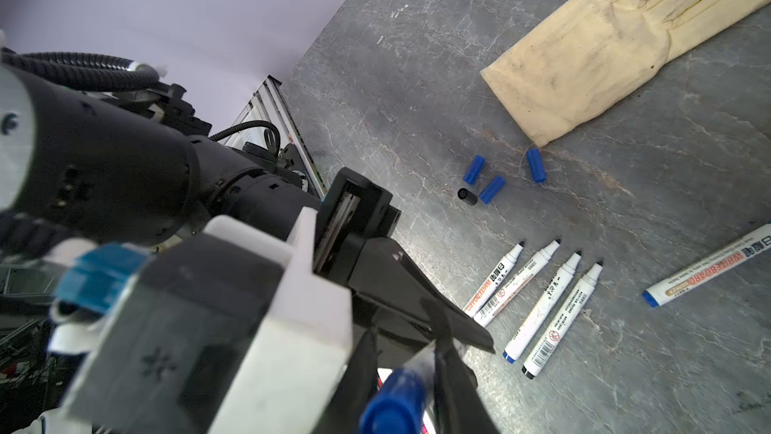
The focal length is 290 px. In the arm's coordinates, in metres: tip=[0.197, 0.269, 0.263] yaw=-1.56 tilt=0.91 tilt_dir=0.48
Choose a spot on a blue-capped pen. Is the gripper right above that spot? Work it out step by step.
Blue-capped pen: at (391, 410)
Going straight down, the gripper lands at: (400, 346)
Error right in the picture ≈ 0.015 m (measured parallel to the ground, though from here the point appears left of the landing spot)
Error up in the picture ≈ -0.005 m
Picture right, in the arm's axes = (cos(yaw), sin(yaw)) = (cos(-1.56), sin(-1.56)) = (0.011, -1.000)
Picture up, in the arm's axes = (-sin(yaw), cos(yaw)) = (1.000, 0.011)
Move = error right · picture right + error up · picture up = 0.015 · (0.011, -1.000) + (-0.005) · (1.000, 0.011) = (-0.005, -0.015) m
New position = tip + move = (0.197, 0.269) + (-0.005, -0.015) = (0.192, 0.254) m
Distance to move = √((-0.005)² + (-0.015)²) = 0.016 m
Lined up (within 0.02 m)? 0.016 < 0.02, so yes
